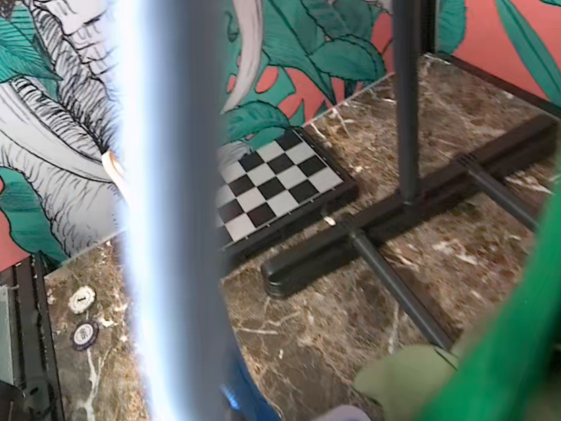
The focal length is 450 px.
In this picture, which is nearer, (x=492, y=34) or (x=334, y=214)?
(x=334, y=214)

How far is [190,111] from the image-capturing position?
0.049m

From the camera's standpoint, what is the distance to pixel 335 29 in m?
0.715

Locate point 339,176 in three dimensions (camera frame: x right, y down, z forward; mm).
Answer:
(71, -43, 610)

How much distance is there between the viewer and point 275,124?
2.521ft

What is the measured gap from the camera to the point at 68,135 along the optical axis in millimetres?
583

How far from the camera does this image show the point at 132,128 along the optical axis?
0.162ft

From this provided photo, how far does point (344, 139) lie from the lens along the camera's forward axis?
2.277 feet

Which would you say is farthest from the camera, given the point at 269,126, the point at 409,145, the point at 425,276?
the point at 269,126

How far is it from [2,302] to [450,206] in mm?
619

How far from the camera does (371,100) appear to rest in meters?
0.735

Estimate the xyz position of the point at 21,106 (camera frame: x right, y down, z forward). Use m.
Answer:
(-0.333, -0.125, 0.526)

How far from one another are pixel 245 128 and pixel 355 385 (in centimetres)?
40.9

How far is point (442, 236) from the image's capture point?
562 millimetres

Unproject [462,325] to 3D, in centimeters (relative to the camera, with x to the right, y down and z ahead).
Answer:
(17.2, 10.3, 49.6)

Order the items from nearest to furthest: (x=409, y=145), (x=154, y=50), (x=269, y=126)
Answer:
(x=154, y=50), (x=409, y=145), (x=269, y=126)

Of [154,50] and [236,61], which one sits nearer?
[154,50]

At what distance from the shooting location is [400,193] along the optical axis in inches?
21.60

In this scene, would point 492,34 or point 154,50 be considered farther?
point 492,34

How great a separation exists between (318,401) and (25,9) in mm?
509

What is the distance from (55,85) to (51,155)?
10.0 centimetres

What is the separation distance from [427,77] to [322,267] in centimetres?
36.7

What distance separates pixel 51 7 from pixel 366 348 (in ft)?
1.639
